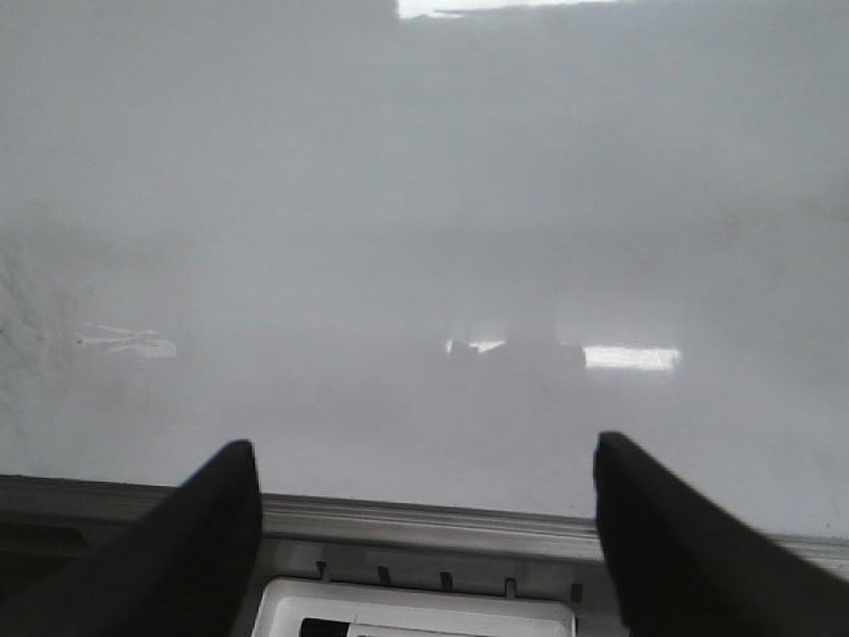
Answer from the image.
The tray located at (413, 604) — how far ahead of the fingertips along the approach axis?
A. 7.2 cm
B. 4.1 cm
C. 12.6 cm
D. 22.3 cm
D
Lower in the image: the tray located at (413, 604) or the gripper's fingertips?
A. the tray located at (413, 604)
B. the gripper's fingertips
A
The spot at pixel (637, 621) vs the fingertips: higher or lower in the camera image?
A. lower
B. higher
A
